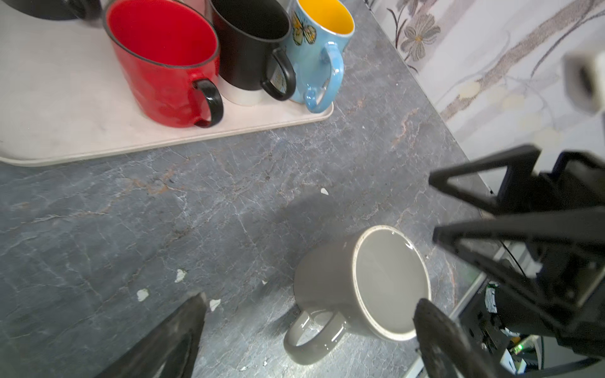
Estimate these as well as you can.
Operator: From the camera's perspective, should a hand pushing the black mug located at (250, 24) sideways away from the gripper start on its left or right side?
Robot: right
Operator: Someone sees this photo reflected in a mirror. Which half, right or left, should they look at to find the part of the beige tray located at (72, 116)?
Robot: right
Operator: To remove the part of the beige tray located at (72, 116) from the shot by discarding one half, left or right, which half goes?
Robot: left
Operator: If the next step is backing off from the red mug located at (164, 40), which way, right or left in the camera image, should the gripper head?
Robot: right
